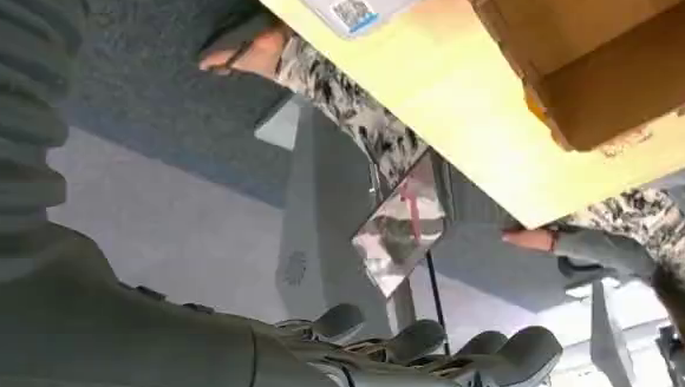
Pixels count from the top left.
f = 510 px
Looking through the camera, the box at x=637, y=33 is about 28.3 centimeters away.
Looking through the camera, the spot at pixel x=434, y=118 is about 45.8 centimeters away.
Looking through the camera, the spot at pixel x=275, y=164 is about 172.2 centimeters away.
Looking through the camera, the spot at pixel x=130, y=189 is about 175.6 centimeters away.
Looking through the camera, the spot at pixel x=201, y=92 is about 142.3 centimeters away.
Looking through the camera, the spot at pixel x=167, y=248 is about 211.7 centimeters away.
